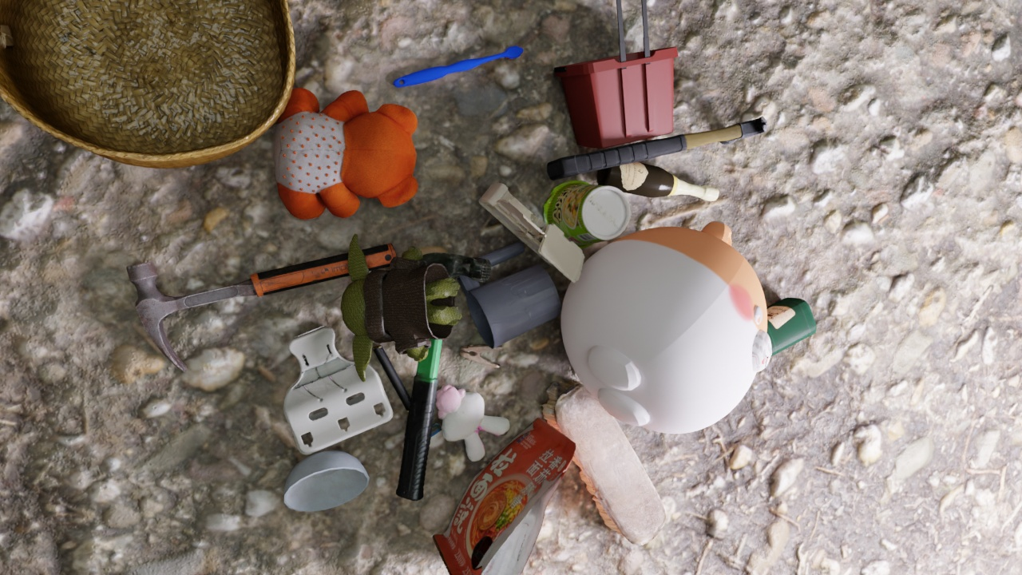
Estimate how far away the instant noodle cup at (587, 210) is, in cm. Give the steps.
Edge pixels: (543, 213), (631, 213)
Real size ≈ 11.9 cm
Size in the image = 631 − 543 = 88 px
Focal length ≈ 730 px
Depth = focal length × real size ÷ size in the image = 730 × 11.9 ÷ 88 = 98.7 cm
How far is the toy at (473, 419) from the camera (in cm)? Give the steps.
Edge pixels: (445, 385), (501, 435)
Real size ≈ 10.2 cm
Size in the image = √((501 − 445)² + (435 − 385)²) = 75 px
Depth = focal length × real size ÷ size in the image = 730 × 10.2 ÷ 75 = 99.3 cm
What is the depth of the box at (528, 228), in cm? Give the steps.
Edge pixels: (486, 191), (582, 269)
Real size ≈ 15.8 cm
Size in the image = √((582 − 486)² + (269 − 191)²) = 124 px
Depth = focal length × real size ÷ size in the image = 730 × 15.8 ÷ 124 = 93.0 cm
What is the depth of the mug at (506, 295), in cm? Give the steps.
Edge pixels: (469, 313), (548, 273)
Real size ≈ 11.9 cm
Size in the image = √((548 − 469)² + (313 − 273)²) = 89 px
Depth = focal length × real size ÷ size in the image = 730 × 11.9 ÷ 89 = 97.6 cm
